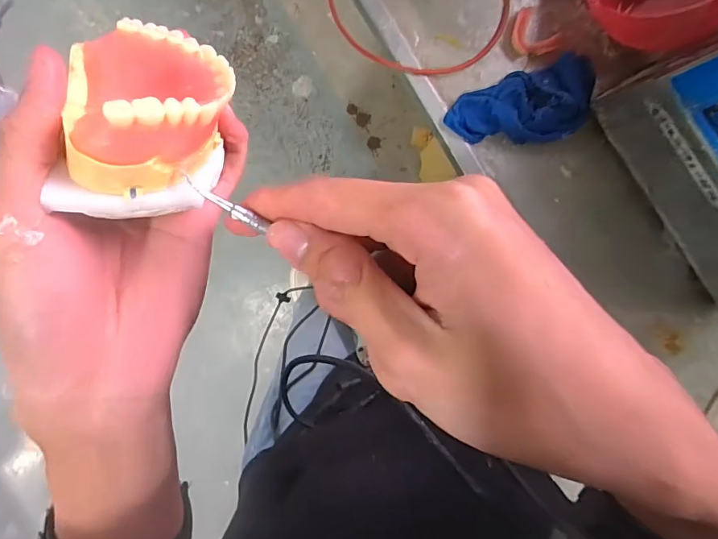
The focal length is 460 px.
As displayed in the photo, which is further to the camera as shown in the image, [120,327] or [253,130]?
[253,130]

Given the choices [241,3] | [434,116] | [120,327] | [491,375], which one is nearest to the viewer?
[491,375]

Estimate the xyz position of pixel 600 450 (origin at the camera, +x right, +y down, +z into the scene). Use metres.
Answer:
(0.063, 0.047, 0.141)

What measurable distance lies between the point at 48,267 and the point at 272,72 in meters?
1.28

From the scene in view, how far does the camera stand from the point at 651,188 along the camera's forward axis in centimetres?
58.1

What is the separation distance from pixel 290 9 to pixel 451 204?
1.13 metres

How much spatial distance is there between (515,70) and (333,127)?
0.78m

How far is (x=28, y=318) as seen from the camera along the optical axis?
137mm

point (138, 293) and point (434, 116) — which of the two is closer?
point (138, 293)

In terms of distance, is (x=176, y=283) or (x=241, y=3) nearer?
(x=176, y=283)

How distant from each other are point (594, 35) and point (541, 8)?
78 mm

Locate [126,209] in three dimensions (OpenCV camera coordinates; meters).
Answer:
(-0.081, -0.021, 0.149)

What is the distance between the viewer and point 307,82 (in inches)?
49.68

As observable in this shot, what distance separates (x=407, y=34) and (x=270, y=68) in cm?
83.5

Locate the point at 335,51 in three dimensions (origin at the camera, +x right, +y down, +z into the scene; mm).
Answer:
(-62, -532, 1067)

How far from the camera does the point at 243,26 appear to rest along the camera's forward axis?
1.24 meters

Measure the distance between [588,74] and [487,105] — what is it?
0.389ft

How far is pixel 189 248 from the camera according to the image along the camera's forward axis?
17.5 cm

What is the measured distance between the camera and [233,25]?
1.24 metres

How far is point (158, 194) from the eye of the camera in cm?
15.3

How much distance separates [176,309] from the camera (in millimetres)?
172

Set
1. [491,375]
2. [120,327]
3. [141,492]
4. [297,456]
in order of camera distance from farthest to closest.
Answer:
[297,456], [141,492], [120,327], [491,375]

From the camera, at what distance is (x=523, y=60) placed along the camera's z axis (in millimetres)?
580
